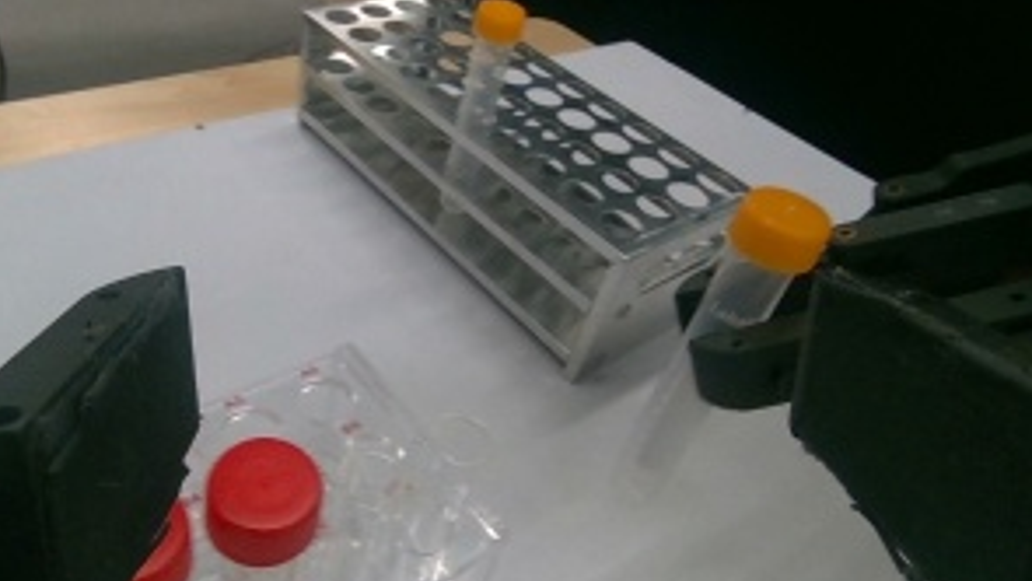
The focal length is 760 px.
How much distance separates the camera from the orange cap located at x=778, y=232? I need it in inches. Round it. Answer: Looks like 7 inches.
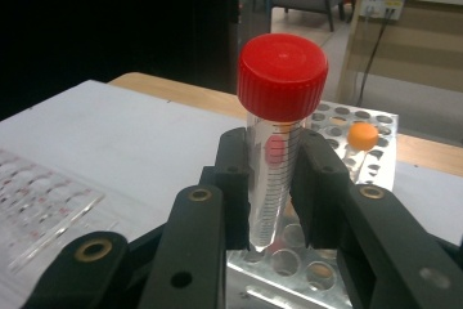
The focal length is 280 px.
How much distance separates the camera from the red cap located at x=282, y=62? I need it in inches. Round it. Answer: Looks like 2 inches.
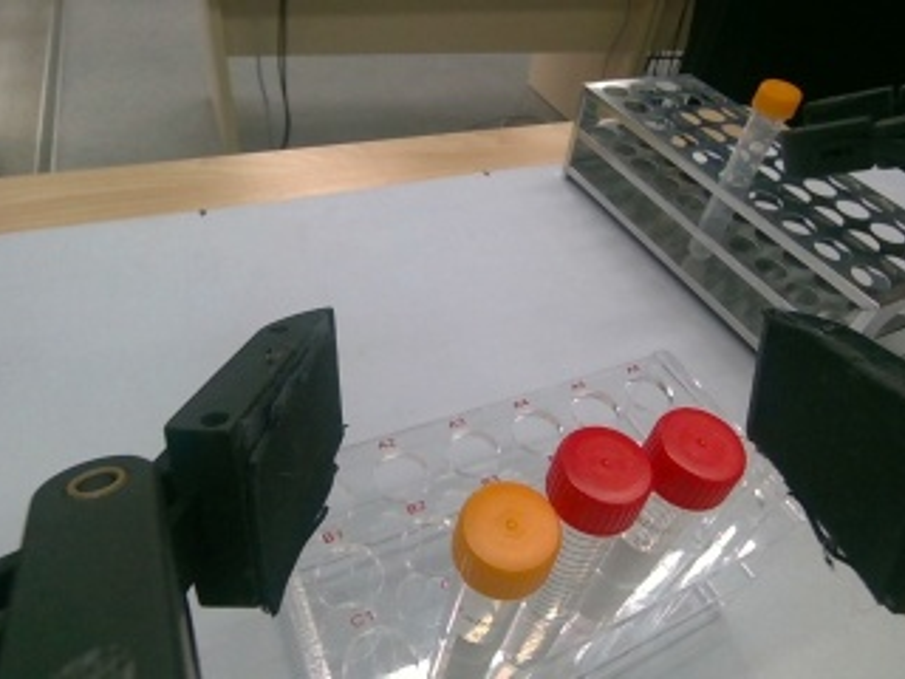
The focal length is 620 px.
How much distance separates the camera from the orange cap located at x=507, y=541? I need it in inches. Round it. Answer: Looks like 5 inches.
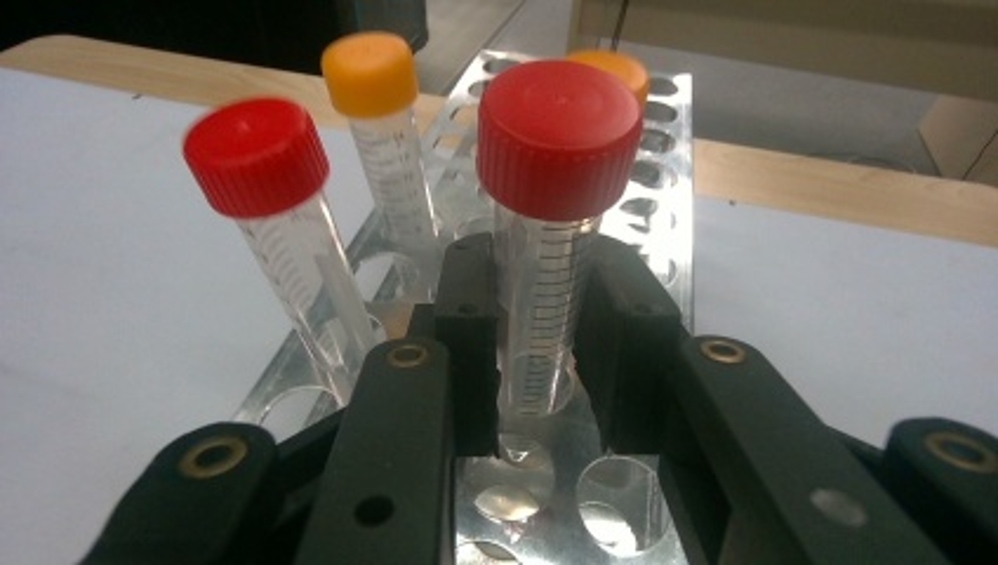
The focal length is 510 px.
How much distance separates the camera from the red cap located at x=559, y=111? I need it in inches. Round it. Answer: Looks like 2 inches.
